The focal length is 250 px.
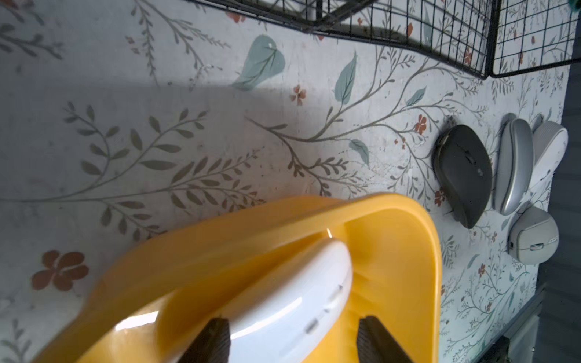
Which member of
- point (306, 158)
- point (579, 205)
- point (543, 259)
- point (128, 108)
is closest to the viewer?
point (128, 108)

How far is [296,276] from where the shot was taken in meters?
0.115

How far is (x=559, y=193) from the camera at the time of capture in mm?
477

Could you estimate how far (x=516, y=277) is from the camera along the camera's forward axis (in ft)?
1.291

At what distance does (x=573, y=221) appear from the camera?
1.526 feet

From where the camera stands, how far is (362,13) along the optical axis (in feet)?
0.519

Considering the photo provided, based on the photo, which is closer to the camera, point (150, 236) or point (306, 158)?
point (150, 236)

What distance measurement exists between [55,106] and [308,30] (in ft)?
0.386

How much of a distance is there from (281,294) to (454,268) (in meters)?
0.257

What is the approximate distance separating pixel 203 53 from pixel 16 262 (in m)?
0.104

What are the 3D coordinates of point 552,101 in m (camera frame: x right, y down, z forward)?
(0.395, -0.113, 0.377)

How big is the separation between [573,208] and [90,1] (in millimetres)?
718

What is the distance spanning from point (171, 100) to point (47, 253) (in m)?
0.073

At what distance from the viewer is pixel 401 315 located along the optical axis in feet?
0.459

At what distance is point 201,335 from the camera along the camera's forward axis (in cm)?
8.0

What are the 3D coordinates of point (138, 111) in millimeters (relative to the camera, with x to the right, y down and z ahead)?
(-63, -27, 102)

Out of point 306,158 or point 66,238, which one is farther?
point 306,158

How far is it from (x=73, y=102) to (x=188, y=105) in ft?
0.132

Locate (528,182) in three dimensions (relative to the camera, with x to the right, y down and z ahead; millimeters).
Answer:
(292, 2, 304)

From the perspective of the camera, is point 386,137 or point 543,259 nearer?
point 386,137

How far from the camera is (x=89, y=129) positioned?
0.095 m

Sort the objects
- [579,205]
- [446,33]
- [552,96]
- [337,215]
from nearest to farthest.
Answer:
1. [337,215]
2. [446,33]
3. [552,96]
4. [579,205]

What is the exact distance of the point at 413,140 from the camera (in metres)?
0.205
